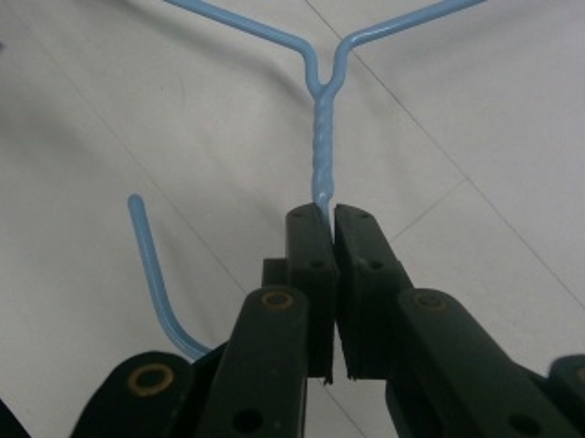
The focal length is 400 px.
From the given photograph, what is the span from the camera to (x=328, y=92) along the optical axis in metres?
0.152

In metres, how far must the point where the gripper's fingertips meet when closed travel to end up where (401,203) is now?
0.051

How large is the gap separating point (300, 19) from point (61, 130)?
0.348 ft

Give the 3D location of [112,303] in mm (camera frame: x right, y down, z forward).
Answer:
(-72, 34, 159)

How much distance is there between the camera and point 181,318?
6.15 inches

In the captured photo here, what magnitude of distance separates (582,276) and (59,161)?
206mm

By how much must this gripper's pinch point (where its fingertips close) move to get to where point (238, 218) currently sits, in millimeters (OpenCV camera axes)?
(-29, -7, 42)

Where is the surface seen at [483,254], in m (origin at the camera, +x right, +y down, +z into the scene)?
(0.070, 0.013, 0.147)

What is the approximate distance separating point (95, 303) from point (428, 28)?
16.8 centimetres

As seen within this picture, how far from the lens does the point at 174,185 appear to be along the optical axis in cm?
15.7

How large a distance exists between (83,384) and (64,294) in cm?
3.7

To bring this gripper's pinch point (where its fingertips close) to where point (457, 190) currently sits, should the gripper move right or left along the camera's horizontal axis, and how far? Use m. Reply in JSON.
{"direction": "right", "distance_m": 0.053}

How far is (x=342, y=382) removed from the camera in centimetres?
15.0

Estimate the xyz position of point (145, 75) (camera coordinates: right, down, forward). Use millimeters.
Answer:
(-59, -57, 158)

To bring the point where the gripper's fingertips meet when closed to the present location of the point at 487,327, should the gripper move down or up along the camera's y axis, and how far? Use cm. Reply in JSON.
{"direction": "down", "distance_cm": 3.4}

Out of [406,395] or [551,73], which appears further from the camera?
[551,73]

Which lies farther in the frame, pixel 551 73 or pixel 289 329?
pixel 551 73

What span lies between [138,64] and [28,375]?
13.5 cm

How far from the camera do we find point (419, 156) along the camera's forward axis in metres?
0.149

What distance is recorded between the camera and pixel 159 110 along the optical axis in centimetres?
15.7

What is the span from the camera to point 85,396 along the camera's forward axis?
0.160m

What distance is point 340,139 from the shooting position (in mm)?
151

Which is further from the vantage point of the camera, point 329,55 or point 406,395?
point 329,55

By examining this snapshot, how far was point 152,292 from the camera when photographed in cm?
15.7

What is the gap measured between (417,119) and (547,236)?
0.064m
